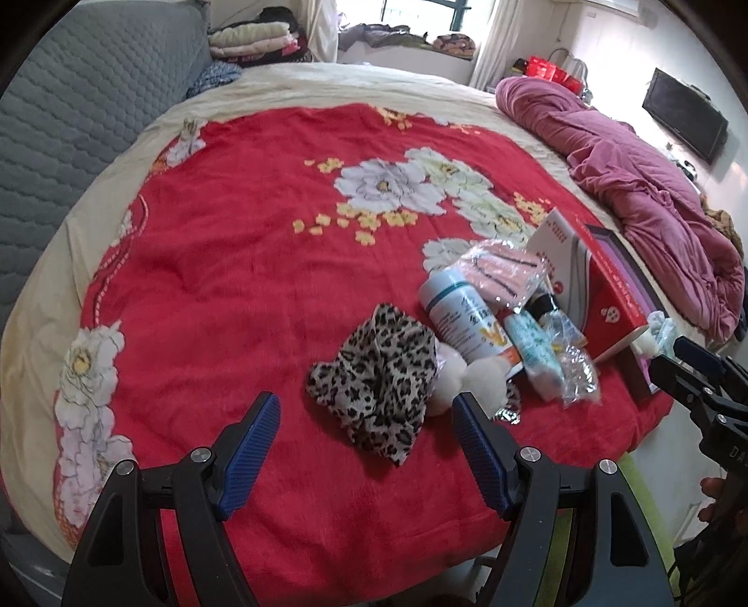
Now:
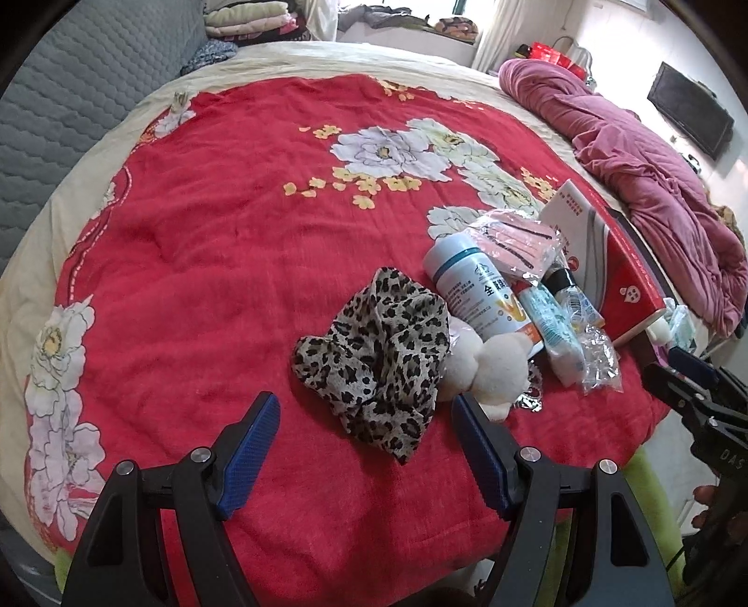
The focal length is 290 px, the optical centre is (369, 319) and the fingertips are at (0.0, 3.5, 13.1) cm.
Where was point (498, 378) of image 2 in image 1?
[478, 396]
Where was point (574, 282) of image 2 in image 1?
[557, 306]
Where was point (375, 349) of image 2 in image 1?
[374, 373]
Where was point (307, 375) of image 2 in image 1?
[319, 394]
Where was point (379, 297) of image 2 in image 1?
[378, 329]
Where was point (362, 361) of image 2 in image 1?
[364, 383]
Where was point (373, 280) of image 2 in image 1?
[373, 315]
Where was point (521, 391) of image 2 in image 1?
[500, 406]
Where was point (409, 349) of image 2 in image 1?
[402, 373]
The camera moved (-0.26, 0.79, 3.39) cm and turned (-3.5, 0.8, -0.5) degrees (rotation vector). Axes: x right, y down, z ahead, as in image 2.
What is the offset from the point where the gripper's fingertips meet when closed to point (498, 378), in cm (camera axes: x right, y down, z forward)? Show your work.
In image 1: (478, 396)
Lens distortion: small
With the camera's turn undone = (478, 396) rotated by (3.5, -0.8, 0.5) degrees = (471, 378)
Shift in x = 471 - 498 = -27 px
Pixels from centre = 471 - 369 = 102 px
Depth = (focal length × move right - pixels from centre × move ahead) / shift = (290 × (-0.26) - 102 × 3.39) / (-27) = (-75.4 - 345.78) / (-27) = -421.18 / (-27) = 15.6 cm
Right of the camera ≈ 7.6 cm
Down from the camera ≈ 3.5 cm
From the fingertips = (right, down, depth) - fingertips = (7.6, 3.5, 15.6) - (0.0, 3.5, 13.1) = (7.6, 0.0, 2.5) cm
Would closing now pinch that exact spot? no
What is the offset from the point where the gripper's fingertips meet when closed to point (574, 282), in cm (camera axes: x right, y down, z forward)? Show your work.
In image 1: (557, 306)
Lens distortion: too large to triangulate
Estimated depth ≈ 22.8 cm
Right of the camera ≈ 20.0 cm
Down from the camera ≈ -3.6 cm
From the fingertips = (right, down, depth) - fingertips = (20.0, -3.6, 22.8) - (0.0, 3.5, 13.1) = (20.0, -7.1, 9.7) cm
Would closing now pinch that exact spot? no
